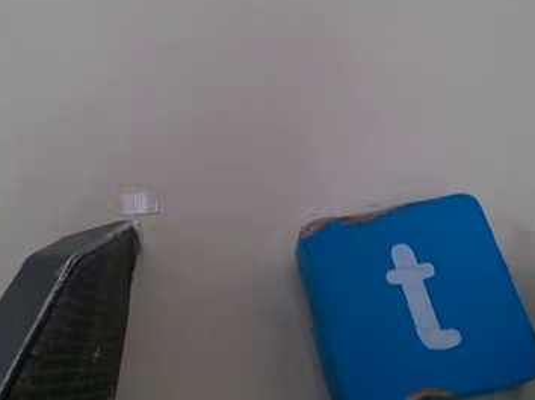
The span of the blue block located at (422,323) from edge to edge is 33 mm.
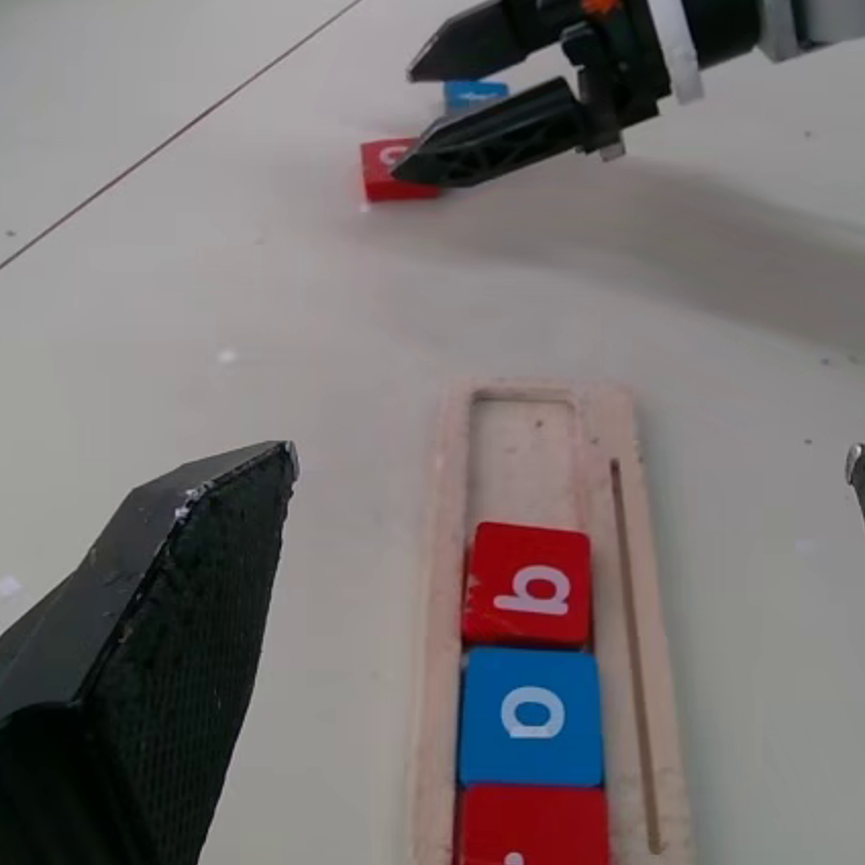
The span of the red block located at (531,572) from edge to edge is 32 mm.
